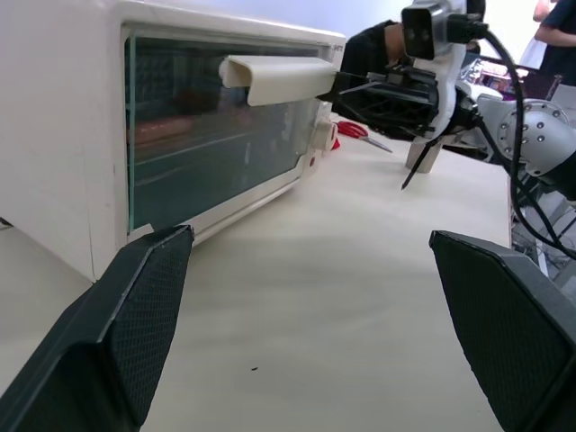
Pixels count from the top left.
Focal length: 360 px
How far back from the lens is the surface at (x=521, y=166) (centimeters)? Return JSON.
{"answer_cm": 32.5}
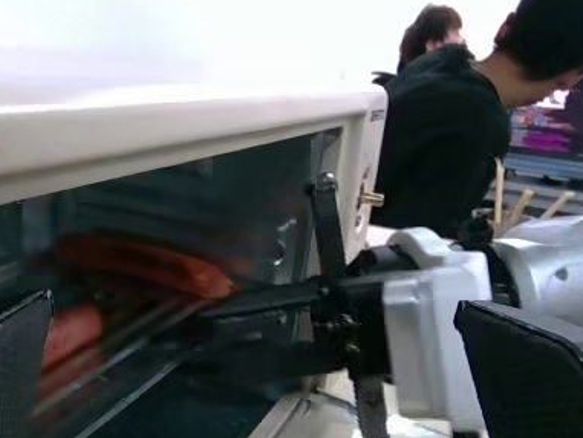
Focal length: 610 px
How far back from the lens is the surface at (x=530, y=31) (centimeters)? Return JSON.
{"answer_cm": 113.4}
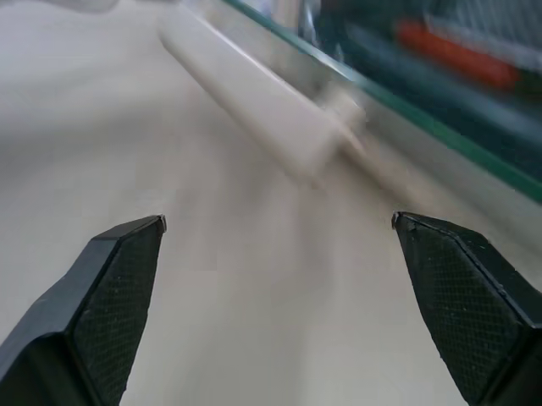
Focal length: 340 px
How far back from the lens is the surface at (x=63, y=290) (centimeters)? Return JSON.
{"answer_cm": 6.1}
